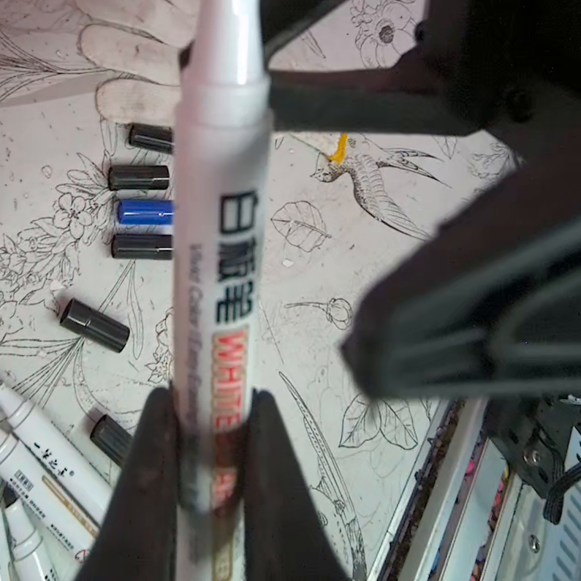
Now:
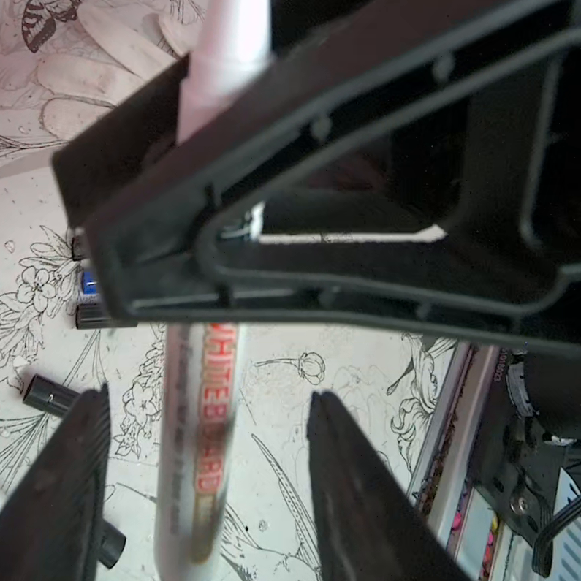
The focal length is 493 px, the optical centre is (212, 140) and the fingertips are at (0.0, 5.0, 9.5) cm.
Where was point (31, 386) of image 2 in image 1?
[67, 310]
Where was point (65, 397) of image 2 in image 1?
[101, 322]
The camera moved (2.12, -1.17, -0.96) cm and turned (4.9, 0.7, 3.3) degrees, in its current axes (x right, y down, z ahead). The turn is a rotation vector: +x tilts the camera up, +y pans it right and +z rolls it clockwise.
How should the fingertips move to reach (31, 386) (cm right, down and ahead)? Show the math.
Same point in image 1: (67, 310)
Lens distortion: small
Corrected for the turn = (67, 310) rotated by (-4.9, -0.7, -3.3) degrees = (67, 368)
Parallax in x = 67 - 31 = 36 px
Pixels from centre = 67 - 212 = -145 px
Depth = (focal length * move right - pixels from centre * move ahead) / parallax = (493 * 2.12 - (-145) * (-0.96)) / 36 = (1045.16 - 139.2) / 36 = 905.96 / 36 = 25.2 cm
Right of the camera ≈ -9.3 cm
Down from the camera ≈ 11.9 cm
Offset = (right, down, depth) - fingertips = (-9.3, 11.9, 25.2) - (0.0, 5.0, 9.5) = (-9.3, 6.9, 15.7) cm
Between the fingers? no
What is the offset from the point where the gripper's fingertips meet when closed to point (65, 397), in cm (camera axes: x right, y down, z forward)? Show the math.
Same point in image 1: (101, 322)
Lens distortion: small
Corrected for the turn = (101, 322) rotated by (-4.9, -0.7, -3.3) degrees = (103, 379)
Parallax in x = 103 - 65 = 38 px
Pixels from centre = 103 - 212 = -109 px
Depth = (focal length * move right - pixels from centre * move ahead) / parallax = (493 * 2.12 - (-109) * (-0.96)) / 38 = (1045.16 - 104.64) / 38 = 940.52 / 38 = 24.8 cm
Right of the camera ≈ -7.4 cm
Down from the camera ≈ 12.1 cm
Offset = (right, down, depth) - fingertips = (-7.4, 12.1, 24.8) - (0.0, 5.0, 9.5) = (-7.4, 7.1, 15.3) cm
Between the fingers? no
